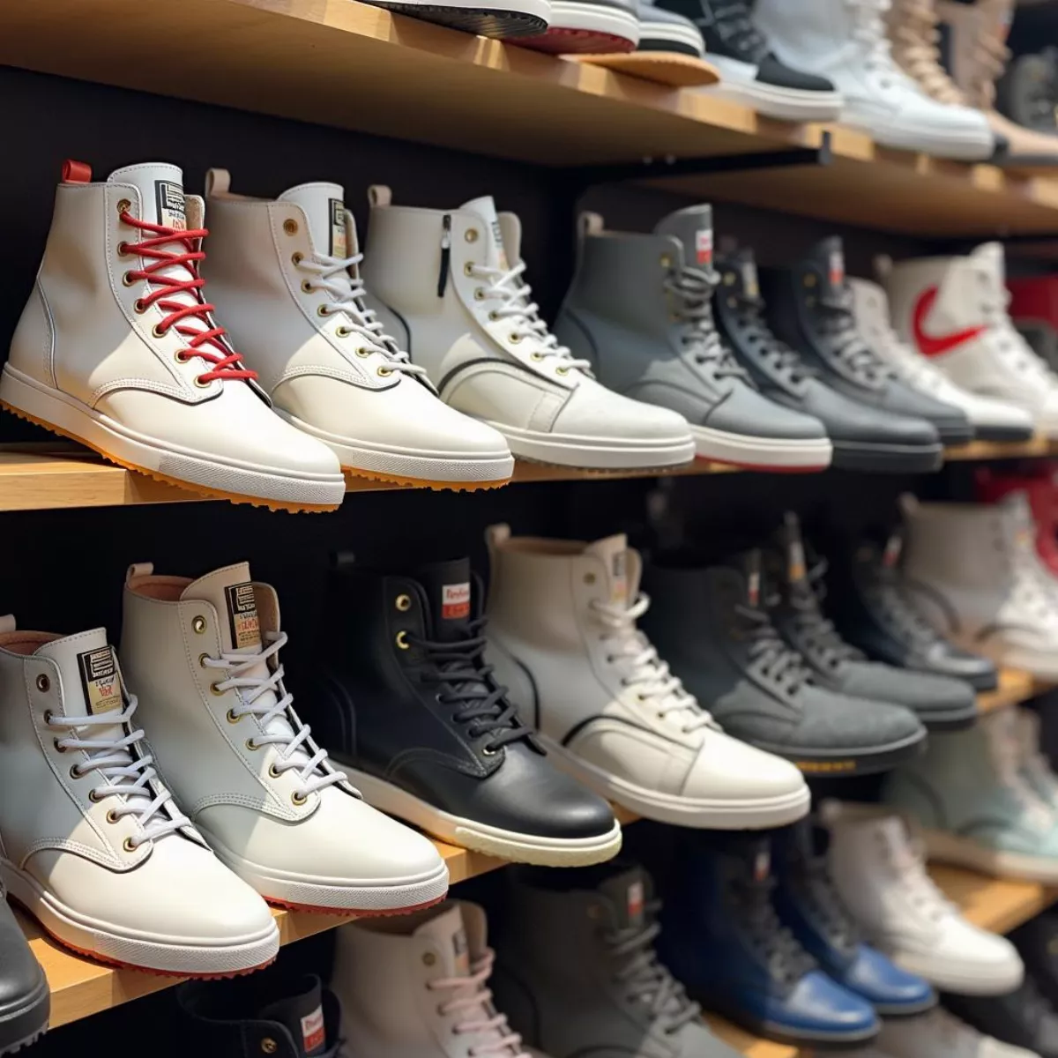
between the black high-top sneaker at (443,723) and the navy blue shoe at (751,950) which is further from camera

the navy blue shoe

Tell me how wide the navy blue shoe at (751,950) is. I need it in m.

0.09 metres

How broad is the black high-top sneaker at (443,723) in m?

0.11 metres

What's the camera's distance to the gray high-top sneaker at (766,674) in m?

1.58 metres

